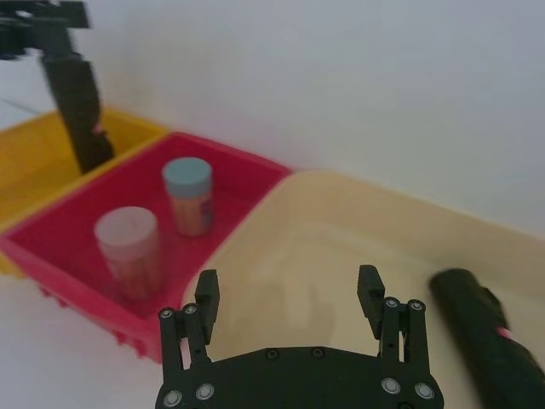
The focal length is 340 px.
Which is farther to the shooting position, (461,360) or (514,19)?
(461,360)

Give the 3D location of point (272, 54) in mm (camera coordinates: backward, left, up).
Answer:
(-350, 1, 156)

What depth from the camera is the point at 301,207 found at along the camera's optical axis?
1.335 feet

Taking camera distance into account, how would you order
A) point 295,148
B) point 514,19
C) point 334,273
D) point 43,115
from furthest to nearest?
point 43,115 → point 295,148 → point 334,273 → point 514,19

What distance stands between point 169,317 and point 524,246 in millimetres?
346

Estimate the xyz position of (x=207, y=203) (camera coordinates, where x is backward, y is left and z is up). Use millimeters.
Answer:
(-371, 72, 1)

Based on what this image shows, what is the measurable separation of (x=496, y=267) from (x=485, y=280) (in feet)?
0.072

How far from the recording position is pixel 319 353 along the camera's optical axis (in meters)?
0.110

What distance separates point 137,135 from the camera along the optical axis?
0.466 meters

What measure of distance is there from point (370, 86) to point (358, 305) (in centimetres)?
21.8

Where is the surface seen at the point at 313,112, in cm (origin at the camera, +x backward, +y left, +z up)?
(-36.4, -4.4, 9.9)

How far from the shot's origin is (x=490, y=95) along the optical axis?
283 millimetres

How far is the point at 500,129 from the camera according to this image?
29.4cm

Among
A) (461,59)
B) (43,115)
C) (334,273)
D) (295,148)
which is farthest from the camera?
(43,115)

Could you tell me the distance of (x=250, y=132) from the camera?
416 millimetres

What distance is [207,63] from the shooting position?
0.390 meters

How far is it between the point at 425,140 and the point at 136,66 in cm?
36.7

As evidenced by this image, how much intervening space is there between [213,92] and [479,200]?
1.045 feet

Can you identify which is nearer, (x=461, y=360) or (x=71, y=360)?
(x=71, y=360)

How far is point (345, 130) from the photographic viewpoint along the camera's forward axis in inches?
14.14

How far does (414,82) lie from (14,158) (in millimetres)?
492

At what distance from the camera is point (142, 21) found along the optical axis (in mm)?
398

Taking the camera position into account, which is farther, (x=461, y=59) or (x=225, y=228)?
(x=225, y=228)
